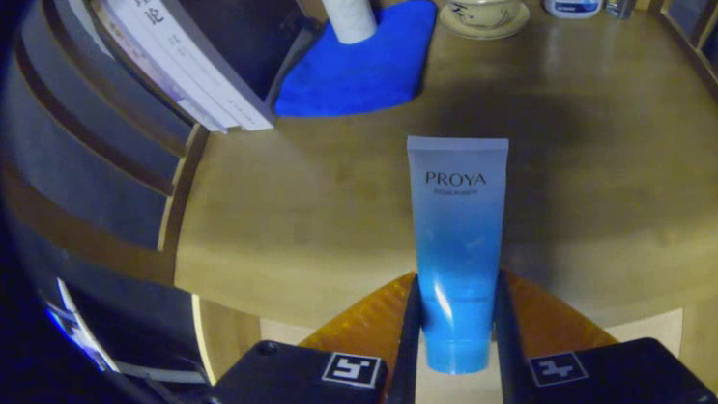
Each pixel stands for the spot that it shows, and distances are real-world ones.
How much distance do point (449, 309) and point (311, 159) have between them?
166mm

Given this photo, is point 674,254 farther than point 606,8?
No

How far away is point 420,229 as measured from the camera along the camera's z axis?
119 millimetres

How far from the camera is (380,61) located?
23.2 centimetres

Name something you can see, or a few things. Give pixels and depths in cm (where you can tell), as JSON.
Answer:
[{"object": "blue tube", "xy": [457, 254], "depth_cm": 11.6}, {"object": "open drawer", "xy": [705, 341]}, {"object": "wooden countertop", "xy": [609, 187], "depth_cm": 14.6}, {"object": "blue cloth", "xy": [362, 66], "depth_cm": 23.6}]

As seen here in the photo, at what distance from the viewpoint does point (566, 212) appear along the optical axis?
154mm

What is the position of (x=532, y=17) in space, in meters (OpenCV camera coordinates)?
(0.156, -0.205, 0.214)

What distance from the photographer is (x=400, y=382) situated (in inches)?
2.92

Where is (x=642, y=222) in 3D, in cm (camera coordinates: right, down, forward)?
(16.4, 2.4, 12.9)

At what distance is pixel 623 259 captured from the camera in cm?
12.9

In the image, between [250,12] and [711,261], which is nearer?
[711,261]

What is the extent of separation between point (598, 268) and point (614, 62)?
0.653ft

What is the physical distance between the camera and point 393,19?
0.250 metres

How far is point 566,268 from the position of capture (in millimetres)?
144

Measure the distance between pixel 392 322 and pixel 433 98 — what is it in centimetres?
18.7

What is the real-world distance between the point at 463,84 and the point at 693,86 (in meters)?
0.215

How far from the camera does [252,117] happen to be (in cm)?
26.6
